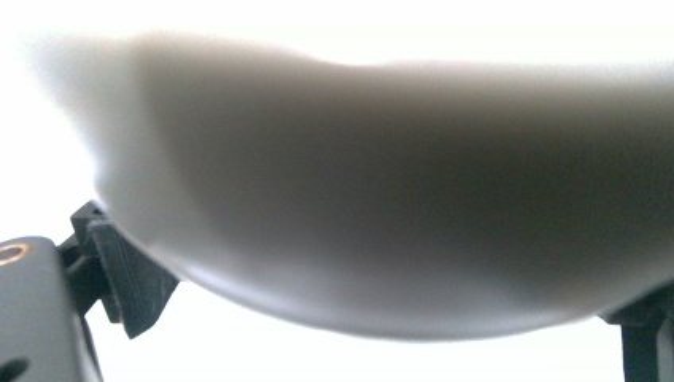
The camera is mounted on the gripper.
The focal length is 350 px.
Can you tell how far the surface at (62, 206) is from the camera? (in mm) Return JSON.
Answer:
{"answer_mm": 217}
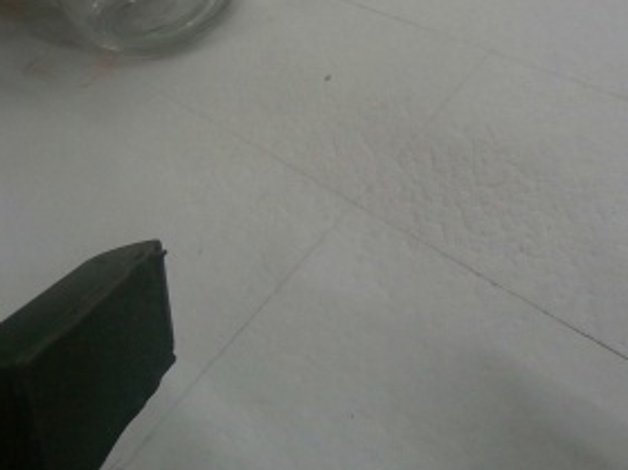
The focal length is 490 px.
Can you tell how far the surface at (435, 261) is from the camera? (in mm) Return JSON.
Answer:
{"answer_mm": 154}
